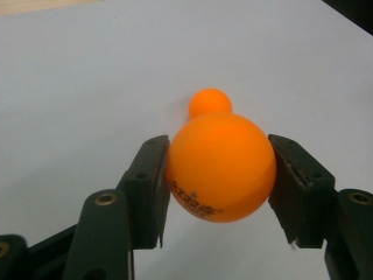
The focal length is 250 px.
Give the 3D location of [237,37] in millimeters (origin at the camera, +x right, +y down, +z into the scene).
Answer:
(69, -138, 340)

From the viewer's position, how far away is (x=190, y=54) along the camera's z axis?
0.978 ft

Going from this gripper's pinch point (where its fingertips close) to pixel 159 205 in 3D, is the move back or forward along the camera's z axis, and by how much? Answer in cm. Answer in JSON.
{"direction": "back", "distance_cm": 3.6}

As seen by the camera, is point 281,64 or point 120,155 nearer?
point 120,155

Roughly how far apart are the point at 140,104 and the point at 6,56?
5.08 inches

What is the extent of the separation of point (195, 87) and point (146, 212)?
0.213 metres

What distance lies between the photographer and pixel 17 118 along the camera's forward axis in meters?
0.205

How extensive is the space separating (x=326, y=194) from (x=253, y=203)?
19 millimetres

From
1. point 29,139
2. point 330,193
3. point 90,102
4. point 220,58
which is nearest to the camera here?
point 330,193

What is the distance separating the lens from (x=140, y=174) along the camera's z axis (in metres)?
0.073

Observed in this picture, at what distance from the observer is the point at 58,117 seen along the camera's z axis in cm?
21.5

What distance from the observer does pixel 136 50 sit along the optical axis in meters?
0.280

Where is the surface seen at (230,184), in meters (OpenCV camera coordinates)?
(0.012, 0.012, 0.067)

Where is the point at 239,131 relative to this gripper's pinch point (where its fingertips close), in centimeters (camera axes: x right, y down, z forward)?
(0.2, -1.0, -4.1)

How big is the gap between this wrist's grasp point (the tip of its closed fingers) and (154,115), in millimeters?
136

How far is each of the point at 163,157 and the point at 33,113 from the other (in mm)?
174

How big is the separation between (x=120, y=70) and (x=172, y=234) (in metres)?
0.169

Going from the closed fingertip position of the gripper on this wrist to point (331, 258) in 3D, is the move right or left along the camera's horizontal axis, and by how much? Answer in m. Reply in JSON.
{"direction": "right", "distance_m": 0.026}

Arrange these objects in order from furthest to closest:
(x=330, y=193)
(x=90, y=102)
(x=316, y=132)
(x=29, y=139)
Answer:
(x=316, y=132) > (x=90, y=102) > (x=29, y=139) > (x=330, y=193)

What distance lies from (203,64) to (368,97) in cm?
23.4

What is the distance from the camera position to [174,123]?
23.9 cm

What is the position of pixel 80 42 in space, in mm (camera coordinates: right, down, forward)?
(-111, -102, 268)

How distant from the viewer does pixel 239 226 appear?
0.196m

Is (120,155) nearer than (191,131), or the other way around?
(191,131)

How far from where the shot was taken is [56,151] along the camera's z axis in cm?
19.8

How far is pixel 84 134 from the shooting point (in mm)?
211

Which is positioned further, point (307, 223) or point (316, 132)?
point (316, 132)
